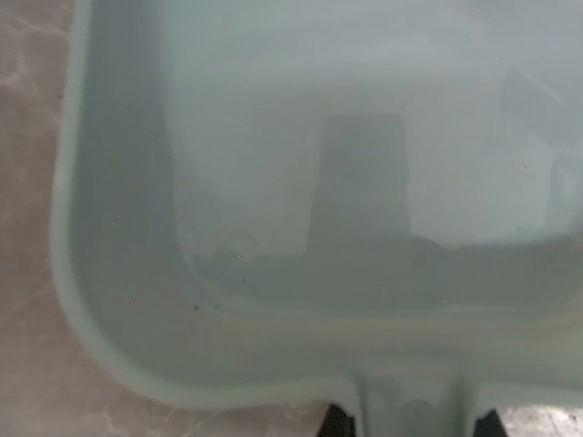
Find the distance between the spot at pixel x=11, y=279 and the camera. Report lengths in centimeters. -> 14.3 centimeters
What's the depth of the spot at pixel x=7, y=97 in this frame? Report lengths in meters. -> 0.134 meters
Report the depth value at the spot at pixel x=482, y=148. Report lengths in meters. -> 0.097 meters
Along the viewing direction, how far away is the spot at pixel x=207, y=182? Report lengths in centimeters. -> 11.0 centimeters
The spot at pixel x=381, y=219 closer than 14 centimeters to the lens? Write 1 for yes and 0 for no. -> 1
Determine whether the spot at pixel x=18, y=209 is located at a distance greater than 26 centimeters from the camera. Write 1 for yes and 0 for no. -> 0
